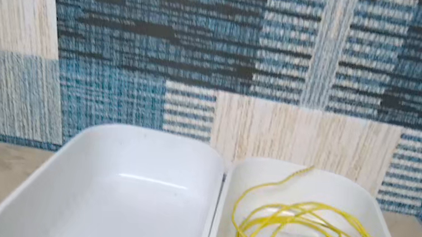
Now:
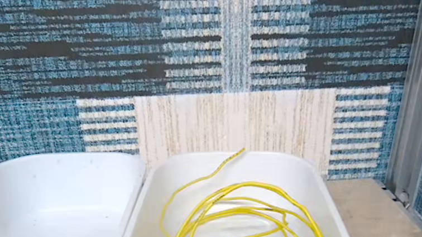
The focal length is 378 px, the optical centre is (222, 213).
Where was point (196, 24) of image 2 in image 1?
[292, 40]
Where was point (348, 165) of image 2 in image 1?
[394, 198]
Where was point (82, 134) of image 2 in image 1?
[164, 112]
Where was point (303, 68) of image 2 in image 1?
[378, 102]
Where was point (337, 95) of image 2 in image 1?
[402, 134]
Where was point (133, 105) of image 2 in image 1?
[215, 98]
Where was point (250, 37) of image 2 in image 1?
[338, 62]
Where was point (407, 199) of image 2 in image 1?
out of view
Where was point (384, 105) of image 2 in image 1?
out of view
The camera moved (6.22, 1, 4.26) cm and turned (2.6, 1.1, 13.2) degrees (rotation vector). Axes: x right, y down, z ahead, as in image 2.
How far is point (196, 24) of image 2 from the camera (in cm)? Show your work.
Match in image 1: (292, 40)
Lens distortion: small, but non-square pixels can throw off triangulation
Estimated depth ≈ 43.4 cm
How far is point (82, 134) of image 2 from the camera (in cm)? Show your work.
Match in image 1: (164, 112)
Lens distortion: small, but non-square pixels can throw off triangulation
Estimated depth ≈ 48.0 cm
